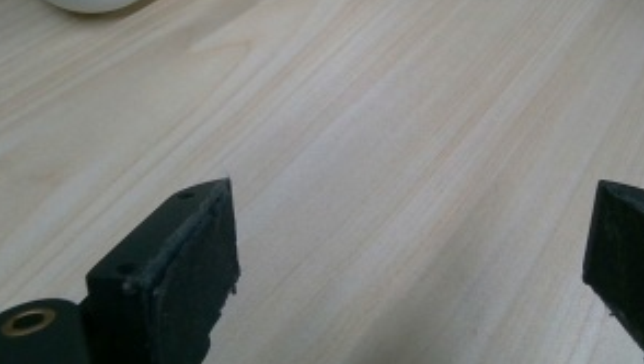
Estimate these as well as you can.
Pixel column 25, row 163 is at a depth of 6.2 in.
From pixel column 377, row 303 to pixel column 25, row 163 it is 4.6 in.
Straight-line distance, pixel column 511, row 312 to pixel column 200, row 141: 4.5 in.
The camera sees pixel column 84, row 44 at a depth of 7.2 in.
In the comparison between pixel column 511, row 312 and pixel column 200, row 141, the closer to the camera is pixel column 511, row 312.
